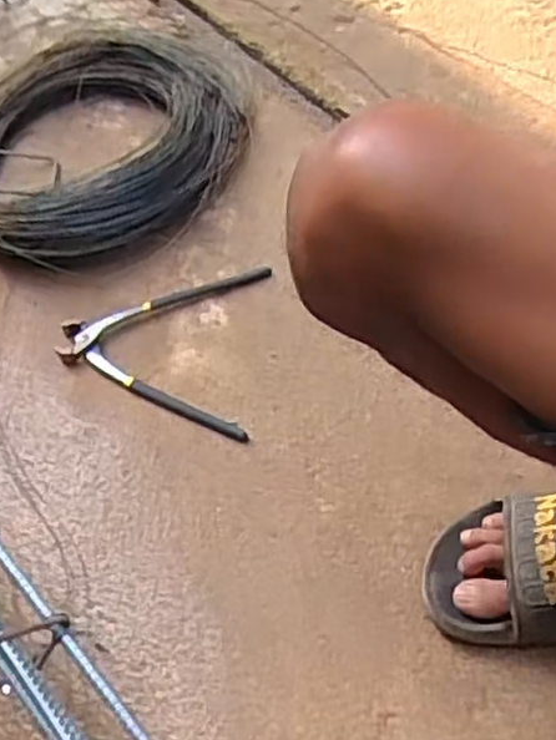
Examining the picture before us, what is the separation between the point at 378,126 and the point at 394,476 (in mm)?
389

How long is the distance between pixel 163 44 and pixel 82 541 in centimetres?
65.9

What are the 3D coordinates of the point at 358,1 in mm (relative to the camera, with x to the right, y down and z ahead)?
(105, -480, 1062)

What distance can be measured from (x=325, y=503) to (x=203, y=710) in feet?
0.603

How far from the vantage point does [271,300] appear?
80.5 cm

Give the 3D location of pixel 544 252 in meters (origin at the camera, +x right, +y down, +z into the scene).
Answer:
(0.118, -0.052, 0.359)

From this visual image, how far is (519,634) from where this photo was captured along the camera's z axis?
1.956 ft

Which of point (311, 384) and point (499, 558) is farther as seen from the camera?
point (311, 384)

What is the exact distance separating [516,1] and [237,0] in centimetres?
35.5

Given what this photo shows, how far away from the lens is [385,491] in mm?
688

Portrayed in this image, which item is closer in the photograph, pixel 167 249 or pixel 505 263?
pixel 505 263

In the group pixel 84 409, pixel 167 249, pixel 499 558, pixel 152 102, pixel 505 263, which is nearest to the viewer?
pixel 505 263

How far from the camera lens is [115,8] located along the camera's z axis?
111.3 centimetres

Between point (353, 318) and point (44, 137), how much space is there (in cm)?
69.5

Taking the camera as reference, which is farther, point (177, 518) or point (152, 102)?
point (152, 102)

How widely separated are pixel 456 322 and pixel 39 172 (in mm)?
717

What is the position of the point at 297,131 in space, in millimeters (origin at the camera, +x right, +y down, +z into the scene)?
(23, -277, 950)

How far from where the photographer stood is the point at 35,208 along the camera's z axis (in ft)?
2.711

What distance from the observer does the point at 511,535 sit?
612 millimetres

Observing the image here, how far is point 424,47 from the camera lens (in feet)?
3.253

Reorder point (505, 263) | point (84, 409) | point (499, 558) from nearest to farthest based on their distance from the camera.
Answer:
point (505, 263)
point (499, 558)
point (84, 409)

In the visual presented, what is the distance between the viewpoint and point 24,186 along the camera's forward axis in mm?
939

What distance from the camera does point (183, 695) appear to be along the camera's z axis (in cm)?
61.9
